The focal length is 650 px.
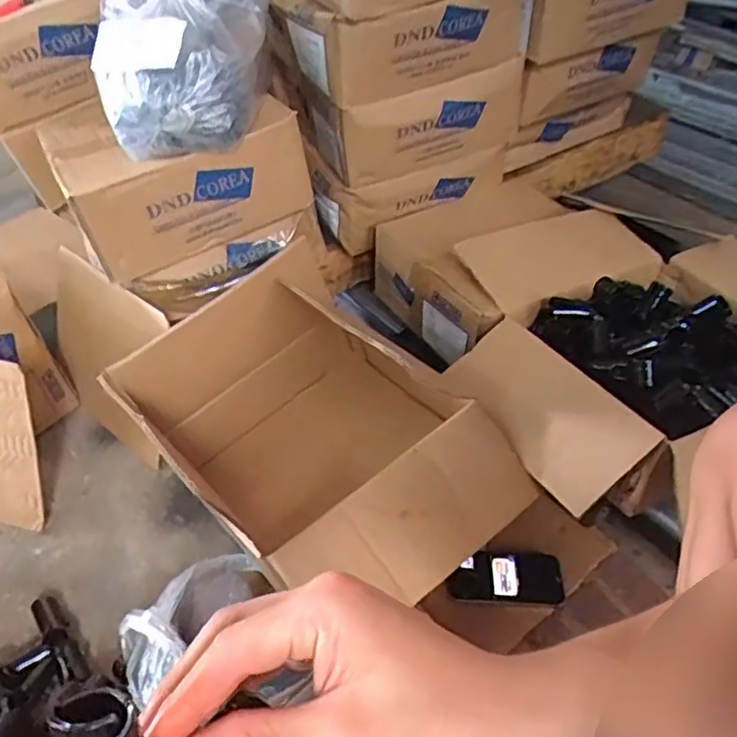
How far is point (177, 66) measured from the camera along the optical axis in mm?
802

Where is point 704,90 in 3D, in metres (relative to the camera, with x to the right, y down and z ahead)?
(0.924, -0.764, 1.783)

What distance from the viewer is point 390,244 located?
105.8cm

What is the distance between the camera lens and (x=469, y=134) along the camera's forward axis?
3.469 ft

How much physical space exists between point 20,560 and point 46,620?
135 millimetres

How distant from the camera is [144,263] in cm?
91.4

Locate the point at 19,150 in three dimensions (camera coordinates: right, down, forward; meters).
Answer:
(-0.559, -0.350, 1.039)

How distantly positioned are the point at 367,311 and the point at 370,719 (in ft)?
3.268

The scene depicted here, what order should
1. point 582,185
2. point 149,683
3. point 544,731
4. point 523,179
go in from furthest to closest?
point 582,185
point 523,179
point 149,683
point 544,731

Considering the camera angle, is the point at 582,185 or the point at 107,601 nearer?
the point at 107,601

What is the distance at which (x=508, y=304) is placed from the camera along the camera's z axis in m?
1.076

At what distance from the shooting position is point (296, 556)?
68.1 centimetres

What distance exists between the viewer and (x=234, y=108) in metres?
0.832

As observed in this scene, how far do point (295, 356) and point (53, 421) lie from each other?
435 millimetres

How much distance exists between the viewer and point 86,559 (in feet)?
2.974

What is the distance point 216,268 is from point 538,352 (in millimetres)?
482

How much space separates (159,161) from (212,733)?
2.586 ft

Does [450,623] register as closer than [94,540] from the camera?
Yes

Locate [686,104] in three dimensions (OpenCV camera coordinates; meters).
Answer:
(0.854, -0.708, 1.739)

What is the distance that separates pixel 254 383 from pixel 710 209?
1264mm

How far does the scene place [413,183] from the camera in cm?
111.1

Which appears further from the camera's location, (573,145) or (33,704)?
(573,145)

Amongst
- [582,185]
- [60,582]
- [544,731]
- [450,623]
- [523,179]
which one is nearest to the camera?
[544,731]
